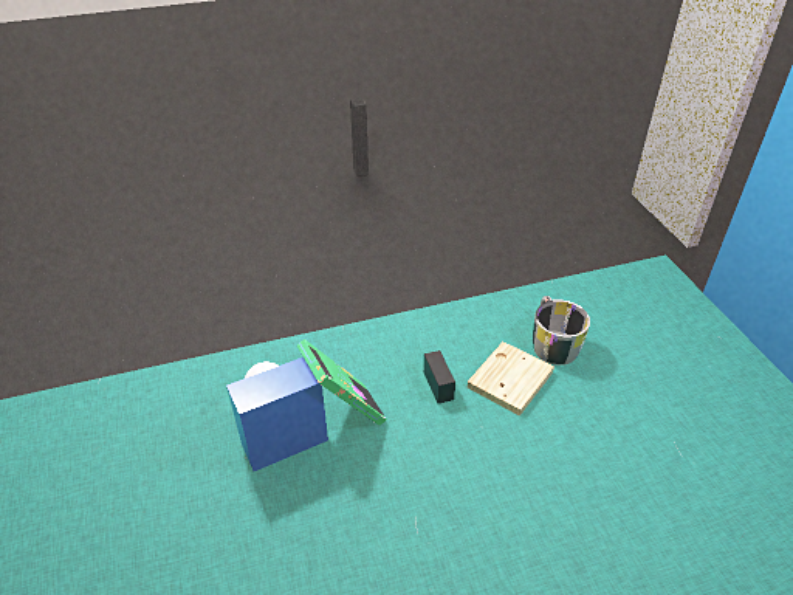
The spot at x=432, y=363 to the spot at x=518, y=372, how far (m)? Approx. 0.125 metres.
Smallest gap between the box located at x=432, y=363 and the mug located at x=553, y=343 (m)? Approx. 0.142 metres.
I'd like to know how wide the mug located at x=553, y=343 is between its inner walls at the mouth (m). Approx. 0.071 metres.
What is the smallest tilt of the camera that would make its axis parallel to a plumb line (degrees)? Approx. 48°.
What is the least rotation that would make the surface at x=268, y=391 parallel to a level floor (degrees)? Approx. 0°.
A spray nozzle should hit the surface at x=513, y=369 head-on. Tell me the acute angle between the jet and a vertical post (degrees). Approx. 1°.
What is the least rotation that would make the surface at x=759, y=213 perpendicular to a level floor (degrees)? Approx. 0°.
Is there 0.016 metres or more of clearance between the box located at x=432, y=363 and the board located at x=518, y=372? Yes.
